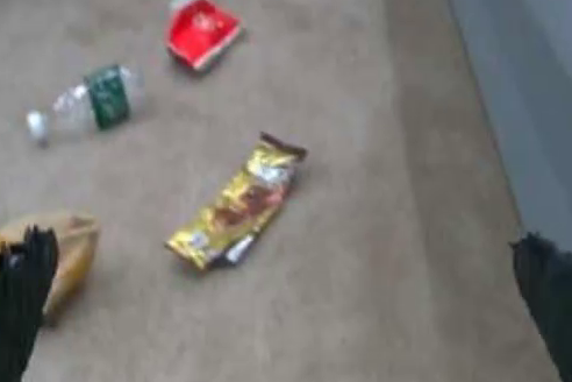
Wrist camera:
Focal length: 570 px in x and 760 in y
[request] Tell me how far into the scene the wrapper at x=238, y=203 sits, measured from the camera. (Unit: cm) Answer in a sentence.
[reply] In this image, the depth of the wrapper at x=238, y=203 is roughly 71.3 cm.
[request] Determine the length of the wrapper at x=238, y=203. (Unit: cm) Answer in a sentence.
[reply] Along its longest axis, the wrapper at x=238, y=203 measures 20.0 cm.
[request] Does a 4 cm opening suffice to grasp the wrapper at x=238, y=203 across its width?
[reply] No
